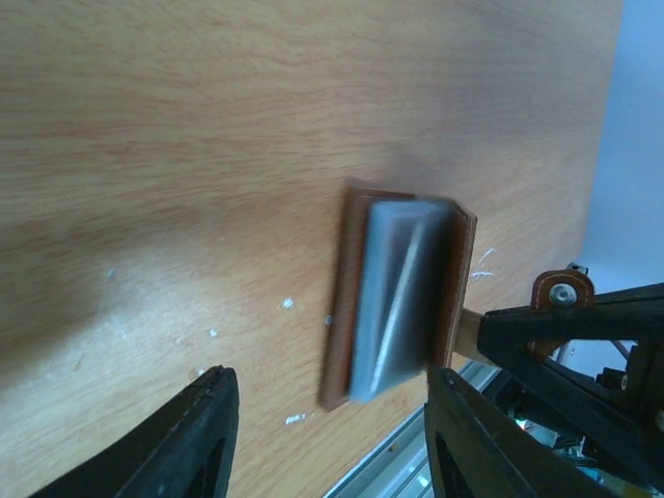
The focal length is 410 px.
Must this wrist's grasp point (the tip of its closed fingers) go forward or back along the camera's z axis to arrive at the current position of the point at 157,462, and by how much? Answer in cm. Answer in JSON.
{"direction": "back", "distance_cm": 3.6}

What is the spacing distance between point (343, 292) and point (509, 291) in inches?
9.74

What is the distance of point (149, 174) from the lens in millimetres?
111

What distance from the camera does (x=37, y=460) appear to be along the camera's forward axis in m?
0.103

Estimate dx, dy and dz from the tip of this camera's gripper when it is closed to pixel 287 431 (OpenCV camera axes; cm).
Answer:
(-1.8, 4.6, 8.0)

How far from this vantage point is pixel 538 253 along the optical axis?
1.384 feet

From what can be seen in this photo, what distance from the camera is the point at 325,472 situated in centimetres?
20.2

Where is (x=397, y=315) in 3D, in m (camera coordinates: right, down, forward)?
(0.031, 0.032, 0.183)

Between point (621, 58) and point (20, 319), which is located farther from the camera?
point (621, 58)

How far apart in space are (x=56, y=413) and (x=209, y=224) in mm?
64

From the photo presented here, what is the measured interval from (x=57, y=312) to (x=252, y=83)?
0.283 ft

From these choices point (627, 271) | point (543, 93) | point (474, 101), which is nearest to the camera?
point (474, 101)

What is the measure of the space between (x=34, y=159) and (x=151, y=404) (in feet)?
0.252

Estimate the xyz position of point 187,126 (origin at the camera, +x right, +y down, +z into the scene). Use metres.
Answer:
(-0.041, -0.035, 0.116)

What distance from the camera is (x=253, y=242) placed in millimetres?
142

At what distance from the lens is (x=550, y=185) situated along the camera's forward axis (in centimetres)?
40.3

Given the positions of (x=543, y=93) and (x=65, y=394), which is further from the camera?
(x=543, y=93)

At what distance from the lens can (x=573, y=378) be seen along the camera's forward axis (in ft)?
0.506

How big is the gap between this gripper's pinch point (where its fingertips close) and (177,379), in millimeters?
60

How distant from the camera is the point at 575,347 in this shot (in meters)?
0.544

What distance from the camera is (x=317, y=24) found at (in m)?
0.145

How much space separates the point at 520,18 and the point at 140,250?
0.958ft

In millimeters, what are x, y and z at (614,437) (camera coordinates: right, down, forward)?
(95, 63, 133)

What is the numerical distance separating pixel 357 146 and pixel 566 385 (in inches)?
4.78

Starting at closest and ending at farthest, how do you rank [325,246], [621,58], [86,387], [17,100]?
[17,100] < [86,387] < [325,246] < [621,58]

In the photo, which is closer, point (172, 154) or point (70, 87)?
point (70, 87)

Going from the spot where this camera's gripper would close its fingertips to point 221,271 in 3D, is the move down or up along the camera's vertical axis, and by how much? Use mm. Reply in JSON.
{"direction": "up", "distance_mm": 25}
